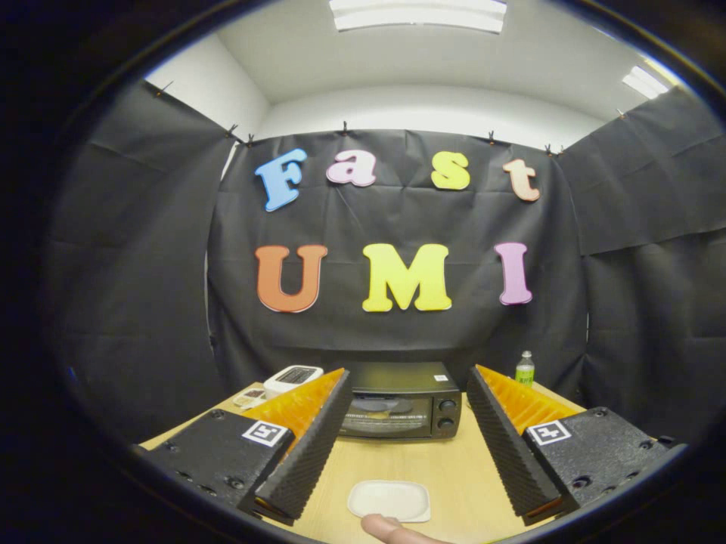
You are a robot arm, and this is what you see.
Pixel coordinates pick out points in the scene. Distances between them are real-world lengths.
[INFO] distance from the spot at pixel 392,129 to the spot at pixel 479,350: 133 centimeters
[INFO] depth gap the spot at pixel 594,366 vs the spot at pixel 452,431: 26 centimeters
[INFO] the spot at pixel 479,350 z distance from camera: 85 centimeters
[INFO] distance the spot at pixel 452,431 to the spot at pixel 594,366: 90 centimeters
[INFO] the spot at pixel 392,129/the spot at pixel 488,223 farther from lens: the spot at pixel 392,129
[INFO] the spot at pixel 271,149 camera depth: 117 centimeters
